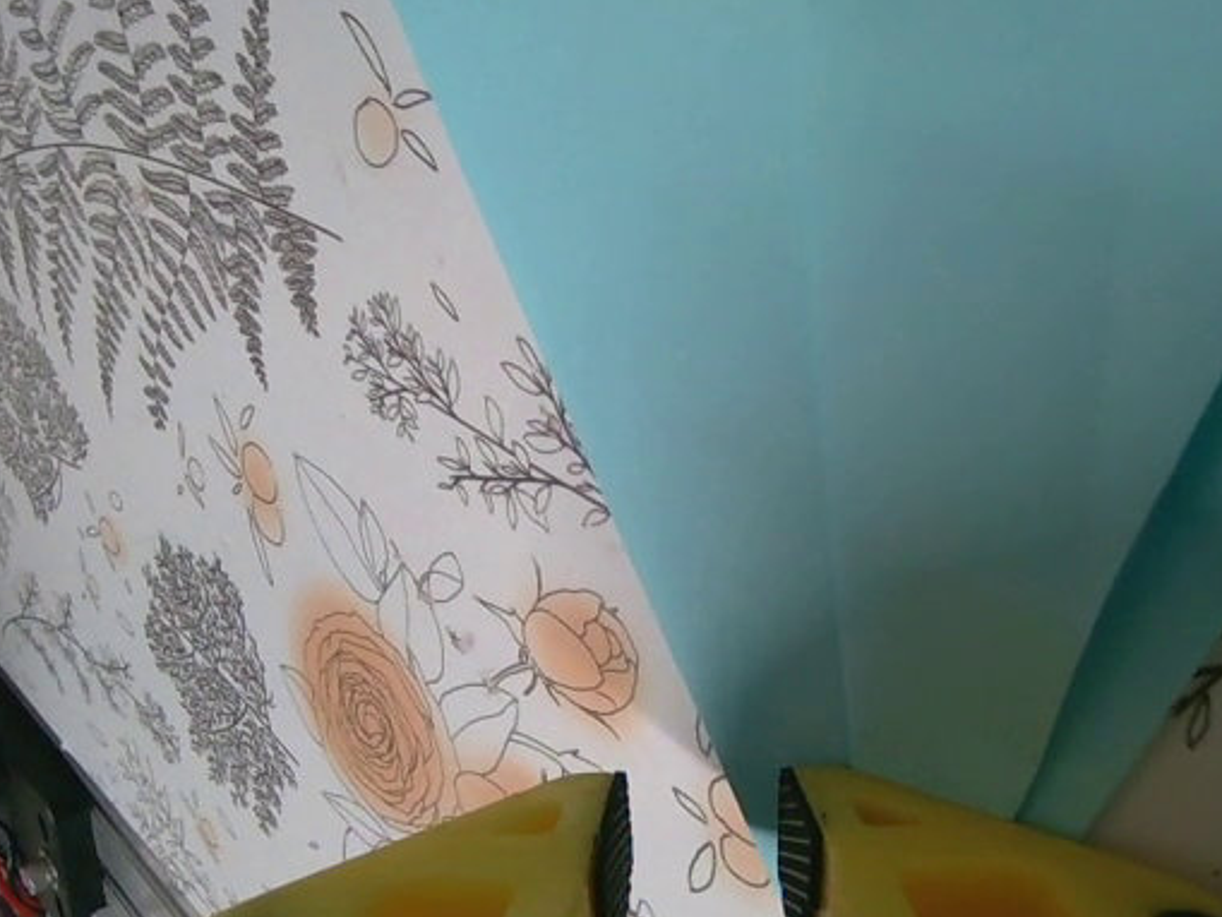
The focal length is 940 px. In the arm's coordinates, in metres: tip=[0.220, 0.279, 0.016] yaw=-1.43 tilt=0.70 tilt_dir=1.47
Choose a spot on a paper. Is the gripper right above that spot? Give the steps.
Paper: at (1004, 313)
Going straight down, the gripper lands at: (740, 788)
Gap right in the image ≈ 0.024 m
Gap up in the image ≈ 0.050 m
Image right, in the arm's axes = (cos(yaw), sin(yaw)) = (cos(-1.43), sin(-1.43)) = (0.140, -0.990)
Image up, in the arm's axes = (-sin(yaw), cos(yaw)) = (0.990, 0.140)
Move = gap right × image right + gap up × image up = 0.024 × (0.140, -0.990) + 0.050 × (0.990, 0.140) = (0.053, -0.017) m
Target = tip + move = (0.220, 0.279) + (0.053, -0.017) = (0.273, 0.262) m
Distance to move = √(0.053² + (-0.017)²) = 0.056 m
Lined up (within 0.02 m)? 0.056 ≥ 0.02, so no
